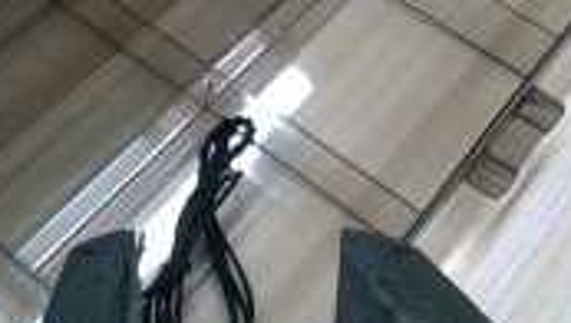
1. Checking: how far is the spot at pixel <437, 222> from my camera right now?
In this image, the depth of the spot at pixel <437, 222> is roughly 19.4 cm.
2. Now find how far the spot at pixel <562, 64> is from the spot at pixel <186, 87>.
Measured point to point, the spot at pixel <186, 87> and the spot at pixel <562, 64> are 11.5 cm apart.
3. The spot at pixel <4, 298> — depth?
The camera is separated from the spot at pixel <4, 298> by 16.3 cm.
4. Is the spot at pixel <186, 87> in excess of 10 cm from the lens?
Yes.
